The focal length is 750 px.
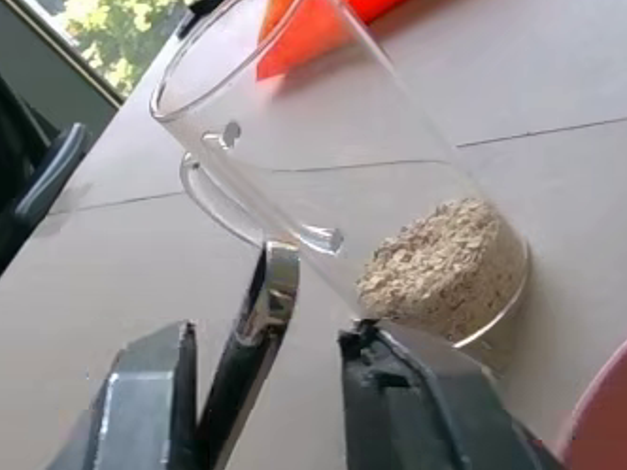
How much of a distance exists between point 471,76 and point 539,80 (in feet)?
0.15

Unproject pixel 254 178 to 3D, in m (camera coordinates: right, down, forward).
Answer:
(-0.019, -0.017, 0.235)

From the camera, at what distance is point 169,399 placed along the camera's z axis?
0.07m

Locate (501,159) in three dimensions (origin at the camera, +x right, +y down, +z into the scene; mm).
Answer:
(74, -29, 320)

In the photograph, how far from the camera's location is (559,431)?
223mm

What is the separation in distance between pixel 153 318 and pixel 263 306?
33.7cm

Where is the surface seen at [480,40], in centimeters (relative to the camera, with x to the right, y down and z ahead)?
(8.1, -9.5, 39.7)

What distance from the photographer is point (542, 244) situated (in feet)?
0.90

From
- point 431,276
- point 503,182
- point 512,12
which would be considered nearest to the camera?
point 431,276

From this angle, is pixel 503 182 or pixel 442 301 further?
pixel 503 182

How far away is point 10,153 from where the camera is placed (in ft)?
3.11

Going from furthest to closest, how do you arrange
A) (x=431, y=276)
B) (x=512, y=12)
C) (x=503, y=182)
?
1. (x=512, y=12)
2. (x=503, y=182)
3. (x=431, y=276)

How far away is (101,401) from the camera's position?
73mm

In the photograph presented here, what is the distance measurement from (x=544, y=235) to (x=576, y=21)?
0.12 m

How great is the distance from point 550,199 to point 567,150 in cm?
2.3

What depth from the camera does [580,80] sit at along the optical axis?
32.1cm

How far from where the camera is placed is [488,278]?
0.25 metres

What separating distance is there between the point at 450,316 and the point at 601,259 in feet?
0.16

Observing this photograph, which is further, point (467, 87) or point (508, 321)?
point (467, 87)

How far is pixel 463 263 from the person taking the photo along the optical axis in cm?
25.2

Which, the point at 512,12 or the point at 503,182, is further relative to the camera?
the point at 512,12

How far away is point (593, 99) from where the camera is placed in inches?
12.09
